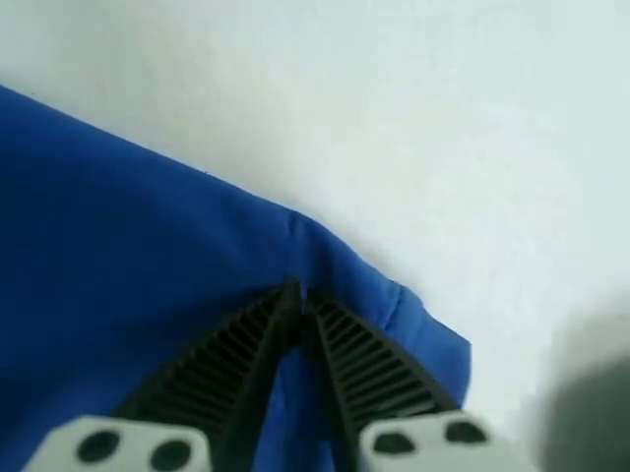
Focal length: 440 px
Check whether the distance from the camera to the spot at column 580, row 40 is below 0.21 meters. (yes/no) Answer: yes
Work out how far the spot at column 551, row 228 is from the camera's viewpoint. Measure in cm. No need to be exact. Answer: 15 centimeters
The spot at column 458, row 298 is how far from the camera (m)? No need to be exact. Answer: 0.15 meters
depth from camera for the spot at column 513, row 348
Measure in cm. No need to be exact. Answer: 15 centimeters
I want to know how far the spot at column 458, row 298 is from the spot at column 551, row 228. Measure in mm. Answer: 40 millimeters
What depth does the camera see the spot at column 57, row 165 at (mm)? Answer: 118 millimeters
